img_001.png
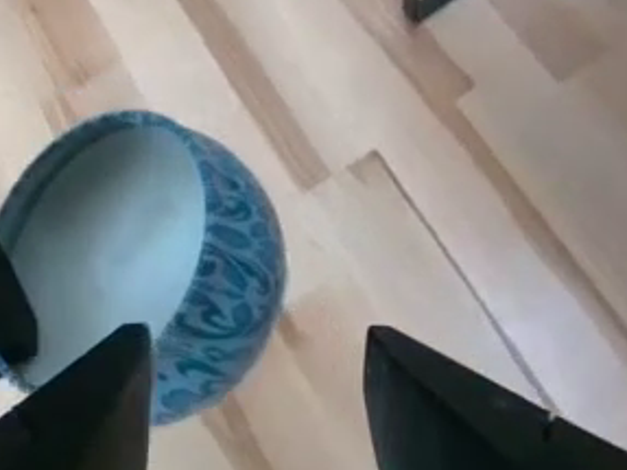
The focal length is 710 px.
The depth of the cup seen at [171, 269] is 0.130 m.
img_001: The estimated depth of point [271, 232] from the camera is 0.129 m.
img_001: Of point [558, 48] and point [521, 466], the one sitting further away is point [558, 48].
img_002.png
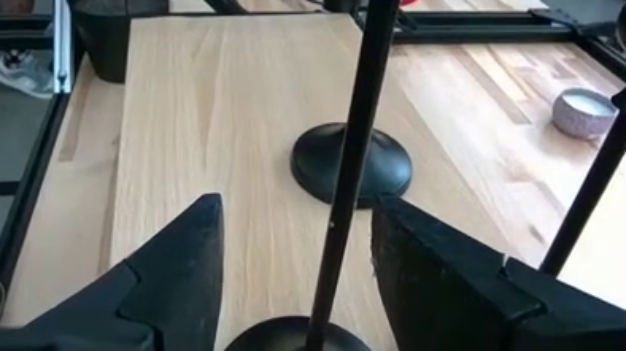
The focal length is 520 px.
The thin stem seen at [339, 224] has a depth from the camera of 0.127 m.
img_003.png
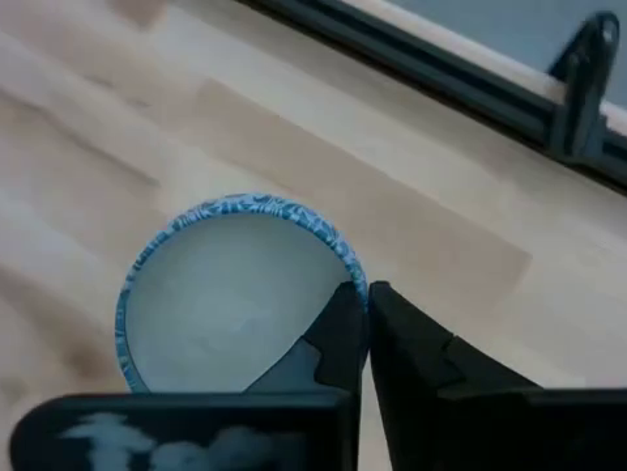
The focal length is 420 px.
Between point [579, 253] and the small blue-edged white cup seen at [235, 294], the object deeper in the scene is point [579, 253].
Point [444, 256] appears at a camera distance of 0.233 m.
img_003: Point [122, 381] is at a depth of 0.251 m.
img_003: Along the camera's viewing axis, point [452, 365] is 0.064 m out.
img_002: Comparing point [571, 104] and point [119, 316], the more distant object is point [571, 104].
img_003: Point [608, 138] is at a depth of 0.209 m.
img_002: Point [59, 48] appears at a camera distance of 0.578 m.
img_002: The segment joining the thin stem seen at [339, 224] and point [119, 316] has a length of 0.073 m.
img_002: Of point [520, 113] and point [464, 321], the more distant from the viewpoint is point [520, 113].
